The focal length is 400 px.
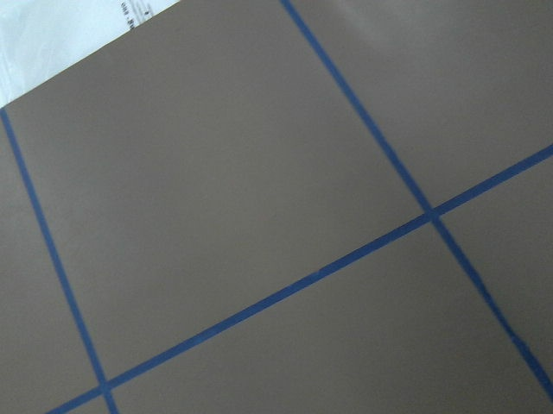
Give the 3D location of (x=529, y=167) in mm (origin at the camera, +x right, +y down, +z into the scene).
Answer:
(254, -42, 404)

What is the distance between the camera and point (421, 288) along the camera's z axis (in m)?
0.399

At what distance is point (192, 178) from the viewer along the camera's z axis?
46.9 centimetres

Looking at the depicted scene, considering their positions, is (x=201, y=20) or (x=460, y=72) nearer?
(x=460, y=72)

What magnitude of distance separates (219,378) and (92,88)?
392 mm

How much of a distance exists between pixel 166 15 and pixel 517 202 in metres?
0.472

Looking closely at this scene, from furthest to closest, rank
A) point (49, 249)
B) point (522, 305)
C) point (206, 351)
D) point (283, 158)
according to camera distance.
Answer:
1. point (49, 249)
2. point (283, 158)
3. point (206, 351)
4. point (522, 305)

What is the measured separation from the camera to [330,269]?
0.419m

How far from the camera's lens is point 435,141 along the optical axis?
425 millimetres

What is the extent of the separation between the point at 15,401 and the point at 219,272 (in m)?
0.276

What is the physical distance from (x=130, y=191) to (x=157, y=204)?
0.132 feet

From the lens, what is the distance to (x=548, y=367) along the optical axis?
366 mm

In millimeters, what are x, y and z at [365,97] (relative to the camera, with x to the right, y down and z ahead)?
(100, -125, 450)

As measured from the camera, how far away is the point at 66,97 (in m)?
0.525

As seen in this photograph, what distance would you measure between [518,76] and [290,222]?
28.7cm

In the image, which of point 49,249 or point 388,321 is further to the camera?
point 49,249

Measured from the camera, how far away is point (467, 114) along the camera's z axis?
0.425 m

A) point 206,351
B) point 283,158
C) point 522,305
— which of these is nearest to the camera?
point 522,305

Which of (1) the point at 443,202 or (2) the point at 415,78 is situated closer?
(1) the point at 443,202

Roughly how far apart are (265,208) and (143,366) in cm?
21.6

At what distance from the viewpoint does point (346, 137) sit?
444 millimetres

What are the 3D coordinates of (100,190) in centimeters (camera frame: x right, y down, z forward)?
(-21.4, -2.3, 48.7)

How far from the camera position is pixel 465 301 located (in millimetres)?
389
